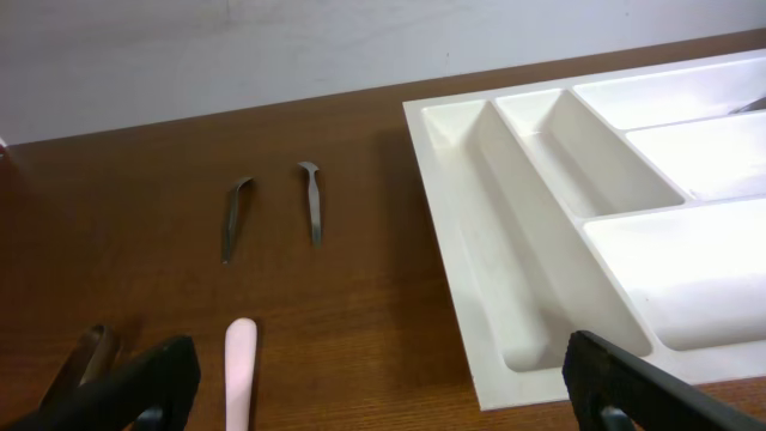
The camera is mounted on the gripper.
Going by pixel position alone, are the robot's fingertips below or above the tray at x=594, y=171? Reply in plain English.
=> In the image, the robot's fingertips are below the tray at x=594, y=171.
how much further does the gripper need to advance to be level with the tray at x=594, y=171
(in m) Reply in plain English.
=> Roughly 0.269 meters ahead of the tips.
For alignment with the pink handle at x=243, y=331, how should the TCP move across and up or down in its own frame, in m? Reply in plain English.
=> The gripper should go 0.100 meters left and 0.122 meters down.
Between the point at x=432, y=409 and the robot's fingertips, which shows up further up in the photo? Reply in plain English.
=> The robot's fingertips are further up in the photo.
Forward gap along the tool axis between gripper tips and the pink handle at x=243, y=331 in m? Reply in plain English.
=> 0.140 meters or so.
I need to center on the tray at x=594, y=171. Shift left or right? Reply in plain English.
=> For the tray at x=594, y=171, it's right.
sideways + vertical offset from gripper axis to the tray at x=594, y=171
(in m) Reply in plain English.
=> To line the gripper up with the tray at x=594, y=171 in its own frame, it should move 0.194 meters right and 0.048 meters down.
